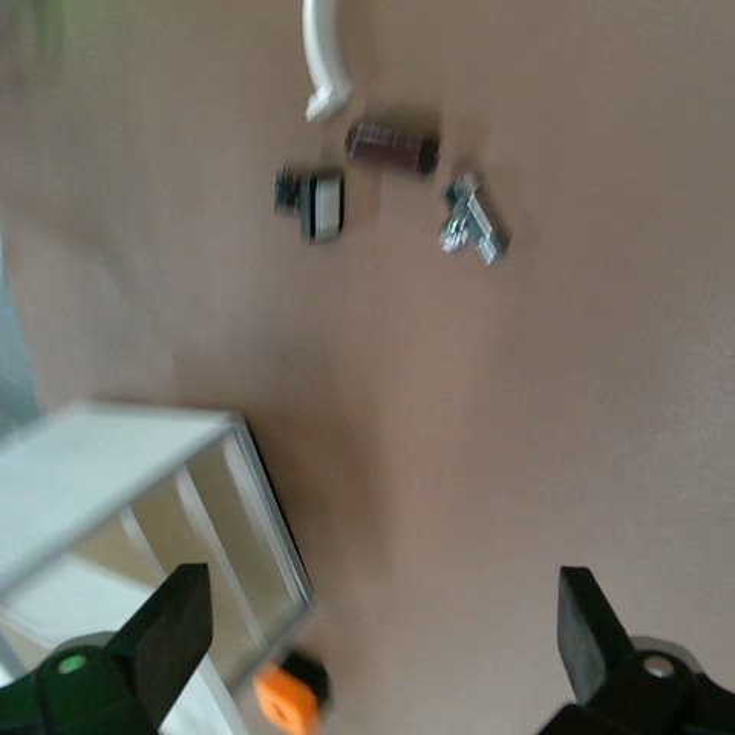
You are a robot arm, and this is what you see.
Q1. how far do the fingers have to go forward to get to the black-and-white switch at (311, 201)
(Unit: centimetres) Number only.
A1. 29.9

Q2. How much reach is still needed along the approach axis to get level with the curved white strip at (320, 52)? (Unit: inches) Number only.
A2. 10.4

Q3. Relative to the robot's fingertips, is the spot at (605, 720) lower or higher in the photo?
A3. lower

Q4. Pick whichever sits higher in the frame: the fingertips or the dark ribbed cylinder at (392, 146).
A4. the dark ribbed cylinder at (392, 146)

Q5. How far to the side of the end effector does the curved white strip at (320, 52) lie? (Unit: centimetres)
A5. left 5.9

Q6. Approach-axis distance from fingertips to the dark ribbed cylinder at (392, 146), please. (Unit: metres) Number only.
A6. 0.253

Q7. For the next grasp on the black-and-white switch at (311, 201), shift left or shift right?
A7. left

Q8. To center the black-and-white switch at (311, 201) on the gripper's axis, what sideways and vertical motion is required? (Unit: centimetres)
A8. left 7.3, then up 16.7

